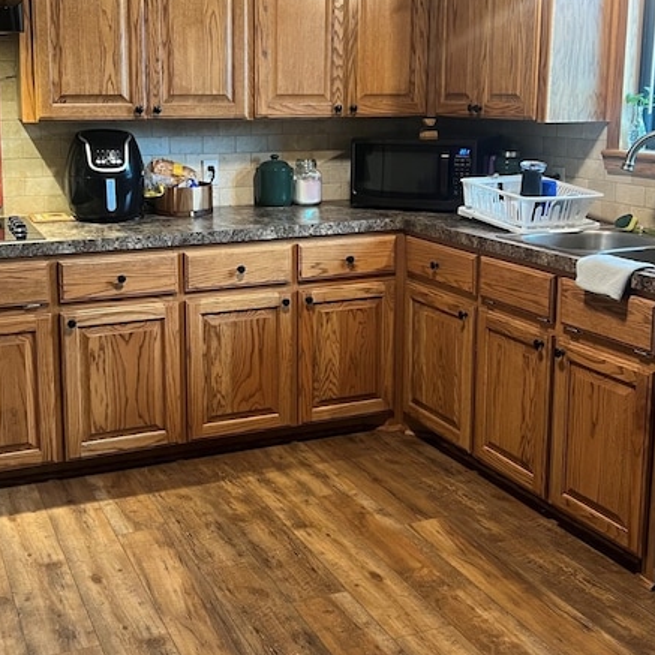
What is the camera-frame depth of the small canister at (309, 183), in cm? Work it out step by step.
Edge pixels: (307, 159), (307, 207)
Physical size across the line of sight ≈ 21.0 cm
Size in pixels = 207 - 159 = 48 px
Focal length ≈ 940 px
Depth = focal length · physical size / size in pixels = 940 · 21.0 / 48 = 411.2 cm
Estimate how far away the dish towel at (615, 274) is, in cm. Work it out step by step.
Edge pixels: (574, 280), (654, 265)
Physical size across the line of sight ≈ 23.9 cm
Size in pixels = √((654 - 574)² + (280 - 265)²) = 81 px
Depth = focal length · physical size / size in pixels = 940 · 23.9 / 81 = 277.4 cm
